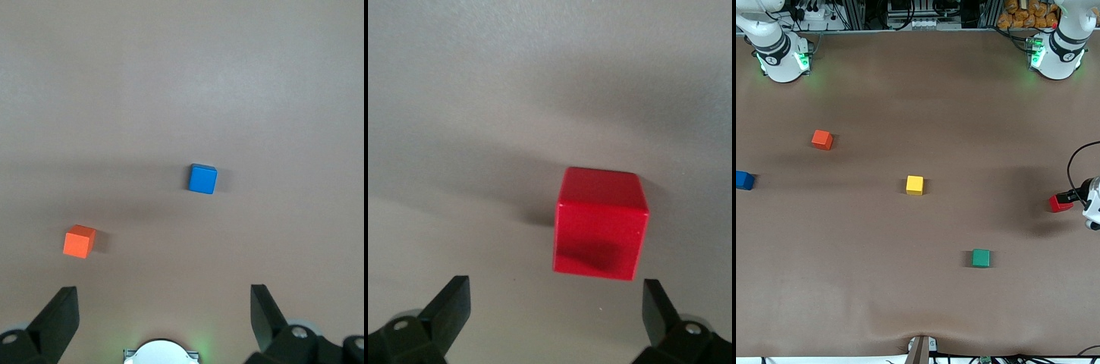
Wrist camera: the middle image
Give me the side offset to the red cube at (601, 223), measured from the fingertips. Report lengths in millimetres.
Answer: right by 25
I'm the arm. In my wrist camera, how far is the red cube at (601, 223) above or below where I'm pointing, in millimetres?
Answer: up by 41
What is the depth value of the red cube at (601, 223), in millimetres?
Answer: 165
